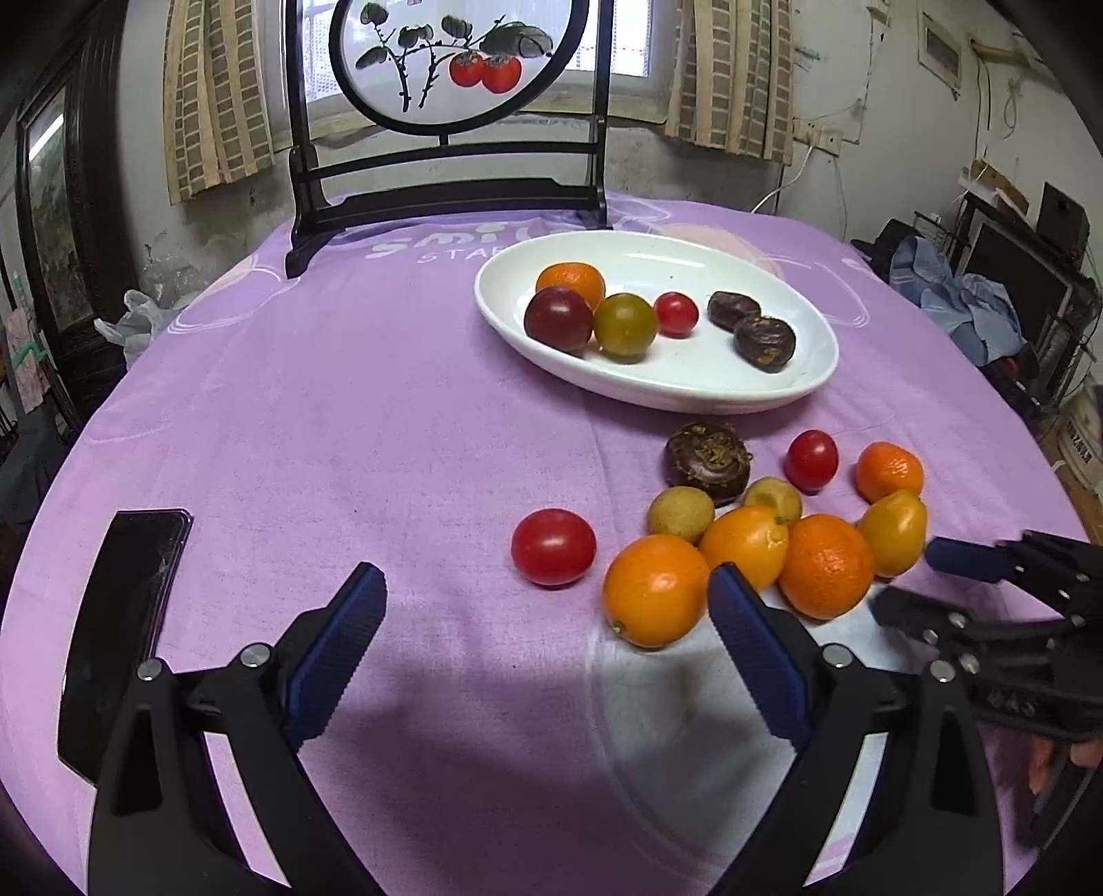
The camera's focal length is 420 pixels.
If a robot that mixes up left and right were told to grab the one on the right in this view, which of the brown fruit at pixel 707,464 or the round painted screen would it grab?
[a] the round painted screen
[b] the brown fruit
a

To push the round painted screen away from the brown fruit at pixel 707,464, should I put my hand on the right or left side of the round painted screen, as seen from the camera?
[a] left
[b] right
b

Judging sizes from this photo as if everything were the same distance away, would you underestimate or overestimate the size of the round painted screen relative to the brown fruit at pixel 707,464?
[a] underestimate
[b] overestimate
a

